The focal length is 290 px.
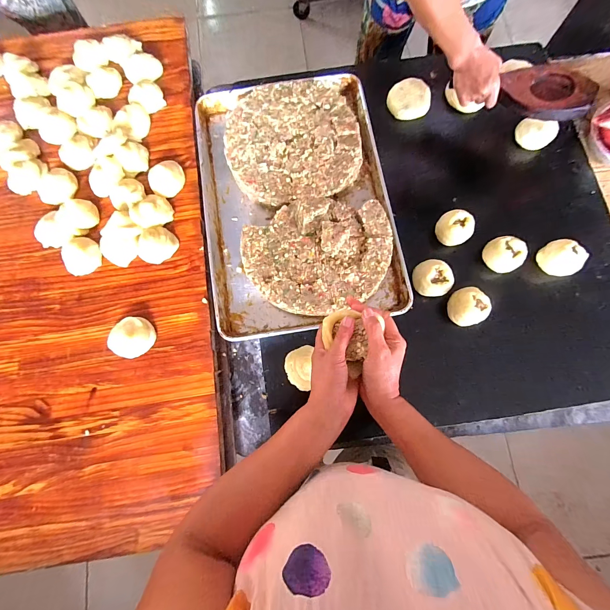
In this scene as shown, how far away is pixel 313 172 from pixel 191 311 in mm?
401

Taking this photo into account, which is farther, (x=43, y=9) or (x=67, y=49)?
(x=43, y=9)

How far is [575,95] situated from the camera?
1.841 feet

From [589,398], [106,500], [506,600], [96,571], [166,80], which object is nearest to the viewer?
[506,600]

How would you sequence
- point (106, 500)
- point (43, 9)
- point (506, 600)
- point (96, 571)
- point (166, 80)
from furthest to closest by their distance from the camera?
point (96, 571) → point (43, 9) → point (166, 80) → point (106, 500) → point (506, 600)

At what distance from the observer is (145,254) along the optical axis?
0.62 metres

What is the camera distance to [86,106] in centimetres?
68.9

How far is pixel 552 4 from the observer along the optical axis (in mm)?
1471

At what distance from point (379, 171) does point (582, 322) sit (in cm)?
56.1

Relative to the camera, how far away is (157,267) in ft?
2.05

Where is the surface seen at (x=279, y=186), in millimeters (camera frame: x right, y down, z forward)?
(-56, -260, 631)

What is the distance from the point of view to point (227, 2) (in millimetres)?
1622

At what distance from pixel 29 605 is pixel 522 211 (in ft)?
7.30

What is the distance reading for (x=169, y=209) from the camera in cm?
63.8

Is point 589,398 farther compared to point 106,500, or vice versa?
point 589,398

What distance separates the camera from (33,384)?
58.8cm

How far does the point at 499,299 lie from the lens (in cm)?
65.8

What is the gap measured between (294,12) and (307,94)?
155.3 centimetres

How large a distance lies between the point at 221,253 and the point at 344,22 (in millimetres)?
1909

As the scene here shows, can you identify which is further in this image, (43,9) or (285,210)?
(43,9)

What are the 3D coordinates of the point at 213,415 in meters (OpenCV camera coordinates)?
(-0.175, 0.212, 0.553)

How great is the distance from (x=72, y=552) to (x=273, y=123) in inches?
37.04

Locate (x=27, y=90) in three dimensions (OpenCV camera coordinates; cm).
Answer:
(-68.3, -52.9, 71.0)
